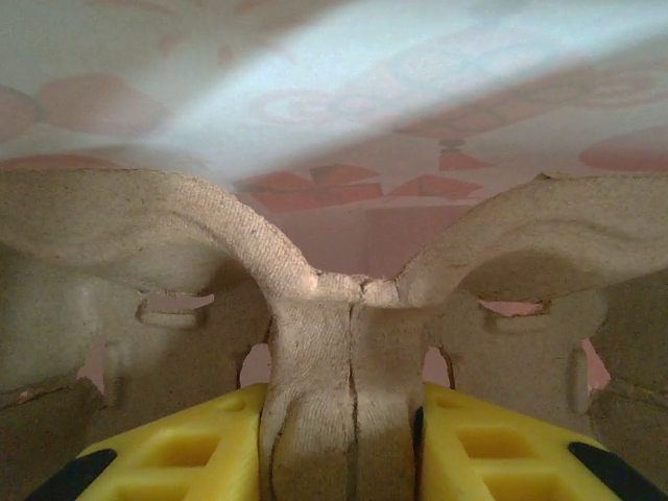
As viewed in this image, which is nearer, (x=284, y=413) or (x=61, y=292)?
(x=284, y=413)

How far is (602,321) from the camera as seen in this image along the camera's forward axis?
0.368 ft

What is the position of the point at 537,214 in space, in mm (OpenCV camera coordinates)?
(36, -6, 73)

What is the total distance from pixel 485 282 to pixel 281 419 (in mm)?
55

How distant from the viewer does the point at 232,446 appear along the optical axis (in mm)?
65

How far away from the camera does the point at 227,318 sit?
0.10 meters

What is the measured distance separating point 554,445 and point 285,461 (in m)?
0.04

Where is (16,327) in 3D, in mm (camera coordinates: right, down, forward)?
(-73, 18, 94)

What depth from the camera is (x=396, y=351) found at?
0.07 m

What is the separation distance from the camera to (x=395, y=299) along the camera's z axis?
71 mm

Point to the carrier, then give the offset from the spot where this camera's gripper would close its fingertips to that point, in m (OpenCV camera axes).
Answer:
(334, 344), offset (-0.002, -0.018, -0.022)

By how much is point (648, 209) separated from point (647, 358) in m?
0.05

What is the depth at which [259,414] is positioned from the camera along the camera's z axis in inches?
2.95

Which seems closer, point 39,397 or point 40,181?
point 40,181

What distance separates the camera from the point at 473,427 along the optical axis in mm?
70

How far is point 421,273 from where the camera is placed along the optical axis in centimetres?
7.1
